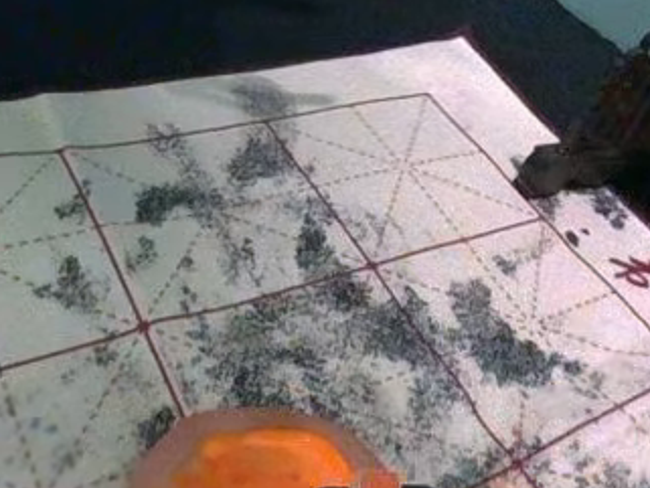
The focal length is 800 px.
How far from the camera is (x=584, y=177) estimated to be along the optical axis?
1.280 ft

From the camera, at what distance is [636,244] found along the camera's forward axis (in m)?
0.38

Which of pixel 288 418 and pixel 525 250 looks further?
pixel 525 250

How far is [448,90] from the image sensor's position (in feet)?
1.44

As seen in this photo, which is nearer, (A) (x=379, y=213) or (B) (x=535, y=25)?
(A) (x=379, y=213)

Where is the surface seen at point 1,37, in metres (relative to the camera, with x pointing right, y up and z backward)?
(-0.155, 0.099, -0.384)

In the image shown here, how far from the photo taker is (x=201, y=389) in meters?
0.27

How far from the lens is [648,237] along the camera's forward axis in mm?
380

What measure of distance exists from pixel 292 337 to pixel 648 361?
14.5cm

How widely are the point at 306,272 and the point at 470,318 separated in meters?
0.07

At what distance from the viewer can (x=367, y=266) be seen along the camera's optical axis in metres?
0.33

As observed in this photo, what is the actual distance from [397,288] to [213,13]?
0.682 feet

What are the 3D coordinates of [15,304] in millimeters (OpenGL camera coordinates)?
(-108, -21, -280)

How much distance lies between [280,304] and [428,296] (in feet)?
0.20

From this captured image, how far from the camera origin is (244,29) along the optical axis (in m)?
0.44

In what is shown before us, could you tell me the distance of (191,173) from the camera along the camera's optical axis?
35.0cm

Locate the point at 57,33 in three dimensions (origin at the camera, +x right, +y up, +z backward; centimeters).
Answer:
(-13.2, 10.4, -39.6)

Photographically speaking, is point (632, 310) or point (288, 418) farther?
point (632, 310)

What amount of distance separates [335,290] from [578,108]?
21.6 cm

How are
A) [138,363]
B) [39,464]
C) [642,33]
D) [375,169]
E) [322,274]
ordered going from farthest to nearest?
1. [642,33]
2. [375,169]
3. [322,274]
4. [138,363]
5. [39,464]

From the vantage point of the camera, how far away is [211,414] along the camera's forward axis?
25.1 centimetres

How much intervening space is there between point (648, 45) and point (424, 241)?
129 mm

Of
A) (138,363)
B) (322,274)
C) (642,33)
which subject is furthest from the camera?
(642,33)
